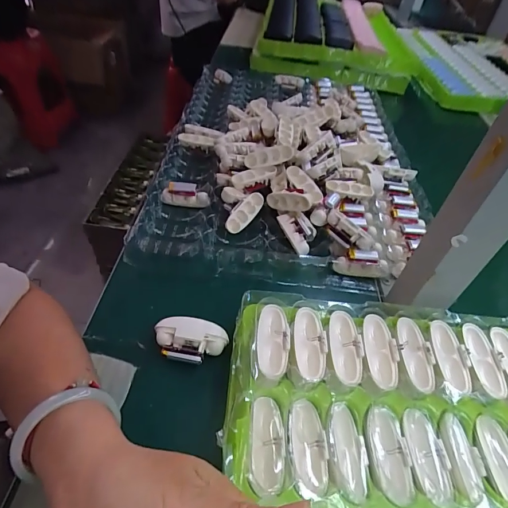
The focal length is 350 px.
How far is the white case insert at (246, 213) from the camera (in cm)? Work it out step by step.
Edges: (260, 193), (227, 231)
Actual size ≈ 6.2 cm
Apparent size = √((260 − 227)² + (231 − 193)²) = 50 px
Depth = focal length × actual size ÷ apparent size = 350 × 6.2 ÷ 50 = 43.4 cm
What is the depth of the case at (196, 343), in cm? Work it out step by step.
Edges: (154, 328), (229, 342)
Actual size ≈ 6.9 cm
Apparent size = √((229 − 154)² + (342 − 328)²) = 76 px
Depth = focal length × actual size ÷ apparent size = 350 × 6.9 ÷ 76 = 31.8 cm
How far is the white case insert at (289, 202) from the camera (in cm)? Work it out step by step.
Edges: (266, 200), (311, 201)
Actual size ≈ 5.5 cm
Apparent size = √((311 − 266)² + (201 − 200)²) = 45 px
Depth = focal length × actual size ÷ apparent size = 350 × 5.5 ÷ 45 = 42.8 cm
